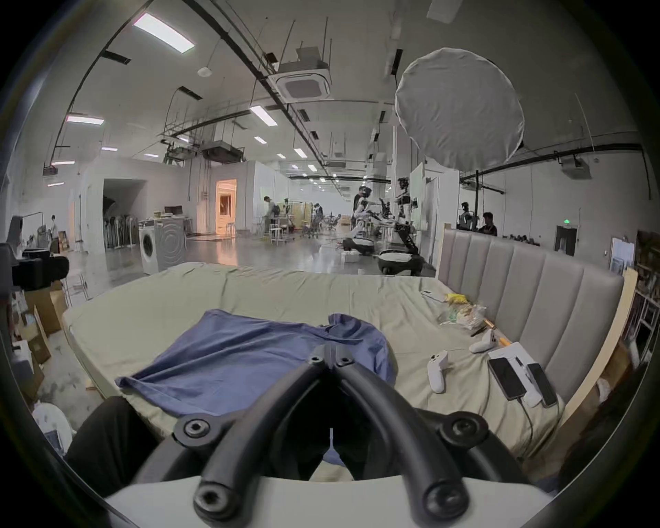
From the surface at (258, 219) to the surface at (311, 231) it is 220 cm.
From the surface at (175, 237) to the surface at (418, 132) it is 318 cm.
From the surface at (457, 225) to the surface at (443, 155) it is 171 cm.
